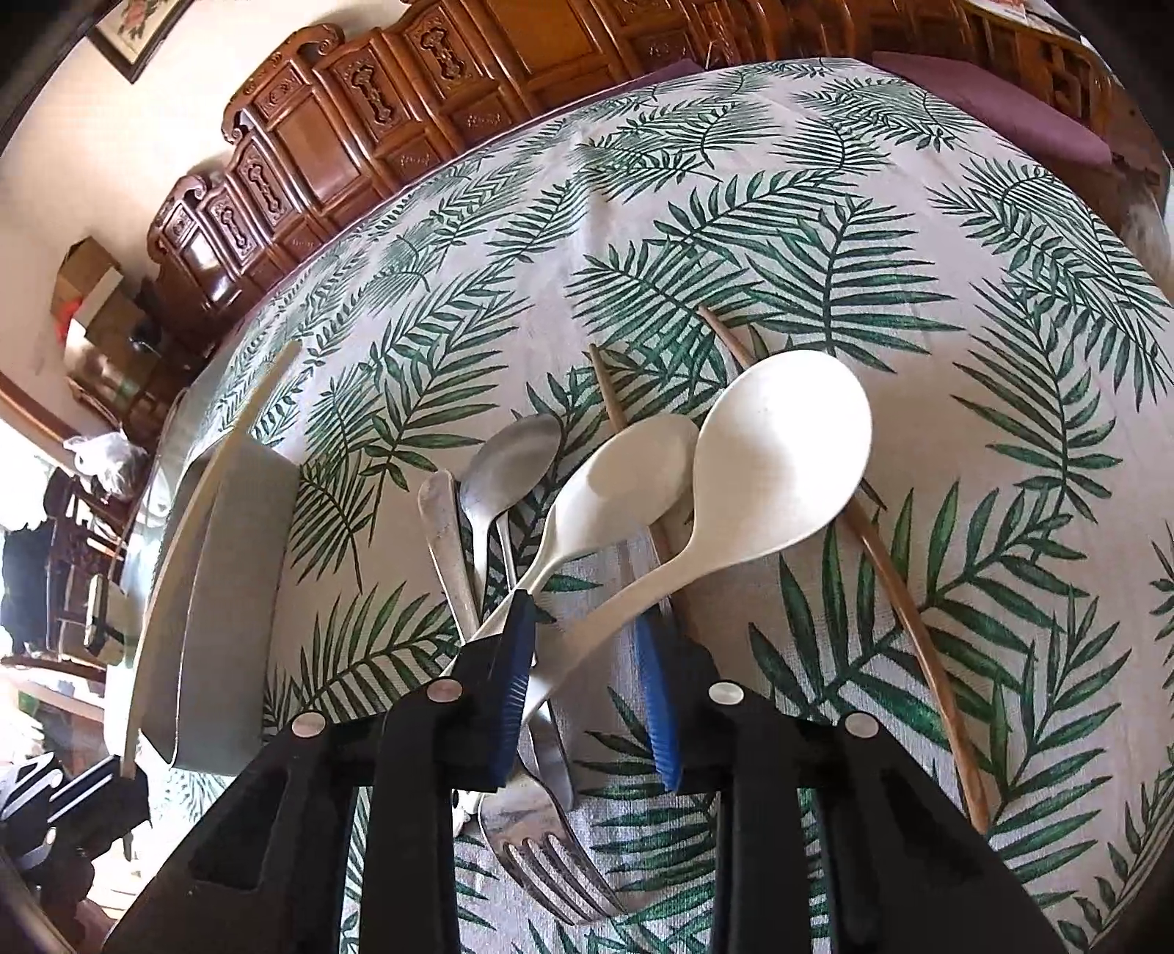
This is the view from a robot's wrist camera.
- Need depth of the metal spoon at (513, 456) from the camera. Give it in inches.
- 6.8 inches
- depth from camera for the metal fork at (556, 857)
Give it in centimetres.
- 10.4 centimetres
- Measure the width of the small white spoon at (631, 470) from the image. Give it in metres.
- 0.026 metres
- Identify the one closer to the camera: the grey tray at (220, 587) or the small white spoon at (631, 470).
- the small white spoon
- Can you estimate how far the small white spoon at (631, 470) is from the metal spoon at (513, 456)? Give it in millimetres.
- 58 millimetres
